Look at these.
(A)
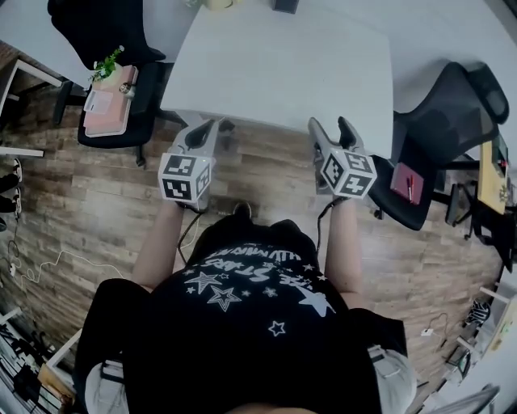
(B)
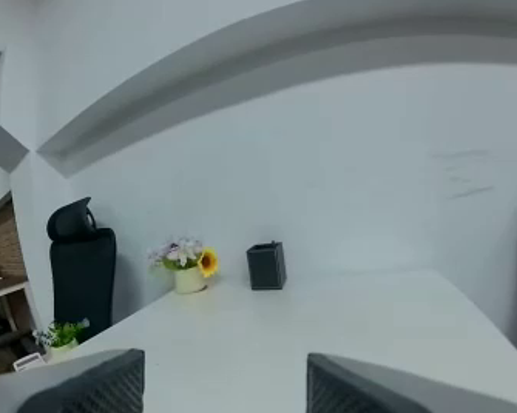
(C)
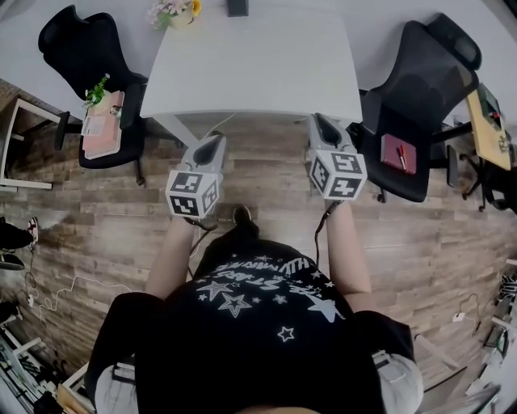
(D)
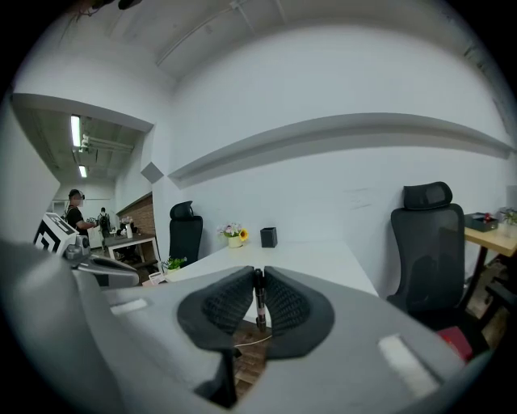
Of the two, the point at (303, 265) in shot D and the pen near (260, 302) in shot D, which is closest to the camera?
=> pen near (260, 302) in shot D
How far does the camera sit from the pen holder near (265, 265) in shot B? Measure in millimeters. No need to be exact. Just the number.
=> 616
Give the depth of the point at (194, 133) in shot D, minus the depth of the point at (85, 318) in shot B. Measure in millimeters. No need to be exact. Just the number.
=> 231
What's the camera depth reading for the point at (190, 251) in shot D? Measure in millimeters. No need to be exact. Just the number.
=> 910
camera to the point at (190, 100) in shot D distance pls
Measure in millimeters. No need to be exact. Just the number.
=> 993
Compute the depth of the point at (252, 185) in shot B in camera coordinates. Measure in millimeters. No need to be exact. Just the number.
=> 721
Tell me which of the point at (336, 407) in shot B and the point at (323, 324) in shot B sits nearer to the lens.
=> point at (336, 407) in shot B
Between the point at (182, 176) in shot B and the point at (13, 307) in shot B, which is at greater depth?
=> point at (13, 307) in shot B
